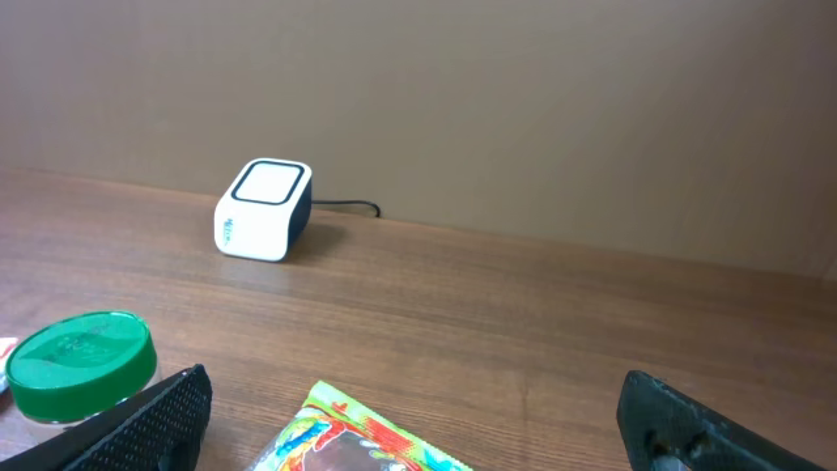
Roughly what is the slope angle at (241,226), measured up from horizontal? 80°
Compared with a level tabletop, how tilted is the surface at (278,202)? 20°
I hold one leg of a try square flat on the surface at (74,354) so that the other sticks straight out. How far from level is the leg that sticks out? 90°
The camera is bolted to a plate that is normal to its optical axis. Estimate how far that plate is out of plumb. 25°
